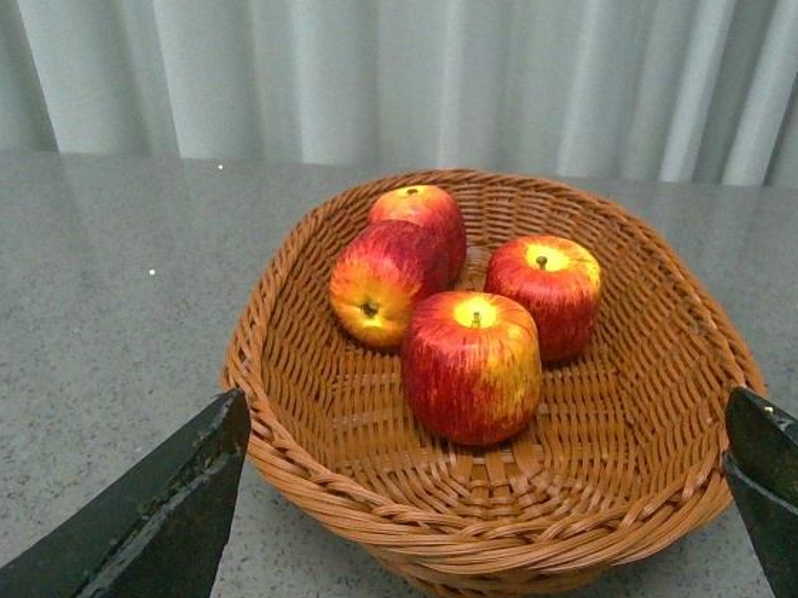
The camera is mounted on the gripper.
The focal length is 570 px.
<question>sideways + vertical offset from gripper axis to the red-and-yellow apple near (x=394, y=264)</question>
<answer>Left 2.6cm; down 7.8cm</answer>
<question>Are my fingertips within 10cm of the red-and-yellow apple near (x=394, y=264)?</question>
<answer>No</answer>
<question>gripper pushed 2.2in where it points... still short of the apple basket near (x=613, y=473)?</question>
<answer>Yes</answer>
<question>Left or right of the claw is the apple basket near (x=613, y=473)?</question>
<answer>Right</answer>
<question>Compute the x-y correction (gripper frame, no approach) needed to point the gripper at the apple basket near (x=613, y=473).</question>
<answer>Right 7.7cm; down 13.9cm</answer>
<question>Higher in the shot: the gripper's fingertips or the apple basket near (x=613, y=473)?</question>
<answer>The gripper's fingertips</answer>
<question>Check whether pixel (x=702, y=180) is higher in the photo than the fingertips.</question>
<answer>Yes</answer>
